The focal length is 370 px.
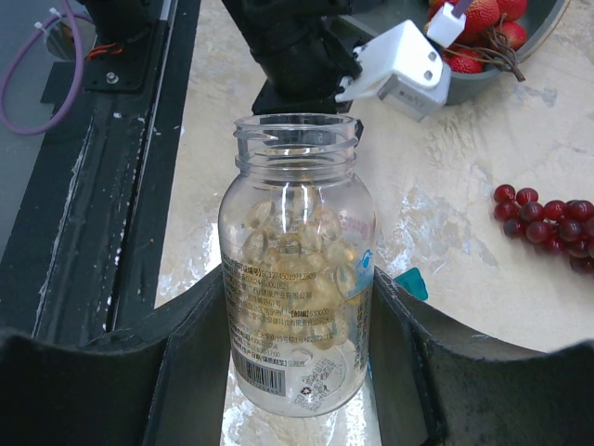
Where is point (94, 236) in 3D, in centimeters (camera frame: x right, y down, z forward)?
(-21.2, 0.8, 36.5)

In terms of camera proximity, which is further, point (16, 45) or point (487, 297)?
point (16, 45)

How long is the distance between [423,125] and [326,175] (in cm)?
37.9

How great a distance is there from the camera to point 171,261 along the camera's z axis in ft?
1.189

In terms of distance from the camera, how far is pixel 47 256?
1.159 ft

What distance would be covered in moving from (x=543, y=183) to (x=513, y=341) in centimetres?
18.5

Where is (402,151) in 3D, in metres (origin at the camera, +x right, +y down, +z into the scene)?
(0.112, -0.088, 0.418)

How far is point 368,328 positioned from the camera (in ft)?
0.398

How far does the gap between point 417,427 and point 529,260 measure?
0.354 meters

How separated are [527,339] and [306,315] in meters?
0.324

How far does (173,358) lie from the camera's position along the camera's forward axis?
73 mm

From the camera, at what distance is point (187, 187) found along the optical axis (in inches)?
15.57

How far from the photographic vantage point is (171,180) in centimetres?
39.9

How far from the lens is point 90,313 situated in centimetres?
33.6

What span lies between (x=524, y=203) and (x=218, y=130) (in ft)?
1.121

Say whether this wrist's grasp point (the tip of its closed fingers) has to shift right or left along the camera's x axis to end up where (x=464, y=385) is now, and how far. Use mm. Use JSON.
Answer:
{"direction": "right", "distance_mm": 26}

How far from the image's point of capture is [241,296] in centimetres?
10.7

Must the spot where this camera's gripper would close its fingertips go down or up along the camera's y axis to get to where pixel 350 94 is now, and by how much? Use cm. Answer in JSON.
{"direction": "up", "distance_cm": 11.4}

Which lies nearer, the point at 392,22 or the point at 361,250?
the point at 361,250

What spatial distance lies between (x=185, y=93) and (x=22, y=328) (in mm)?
303

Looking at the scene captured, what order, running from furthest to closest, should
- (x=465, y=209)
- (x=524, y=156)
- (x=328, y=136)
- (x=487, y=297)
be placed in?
(x=524, y=156), (x=465, y=209), (x=487, y=297), (x=328, y=136)

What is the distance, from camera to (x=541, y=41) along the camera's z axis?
41.6 cm

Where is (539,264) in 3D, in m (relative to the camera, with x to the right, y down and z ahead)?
(0.239, 0.036, 0.367)

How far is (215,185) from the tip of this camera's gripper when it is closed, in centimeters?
27.3

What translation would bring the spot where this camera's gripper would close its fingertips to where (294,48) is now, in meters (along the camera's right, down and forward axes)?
(-0.005, -0.143, 0.103)

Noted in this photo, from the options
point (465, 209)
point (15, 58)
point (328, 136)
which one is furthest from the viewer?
point (15, 58)

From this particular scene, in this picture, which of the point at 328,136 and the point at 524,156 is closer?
the point at 328,136
